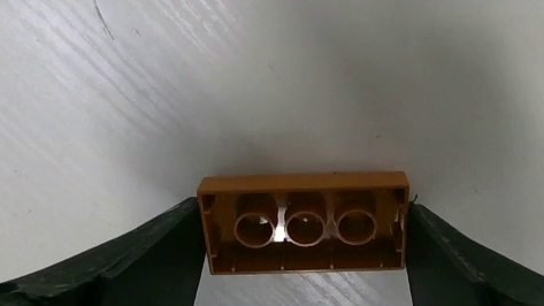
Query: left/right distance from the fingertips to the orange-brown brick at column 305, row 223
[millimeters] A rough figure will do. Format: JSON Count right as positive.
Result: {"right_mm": 1}
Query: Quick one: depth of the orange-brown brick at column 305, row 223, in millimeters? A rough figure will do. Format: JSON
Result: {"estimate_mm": 148}
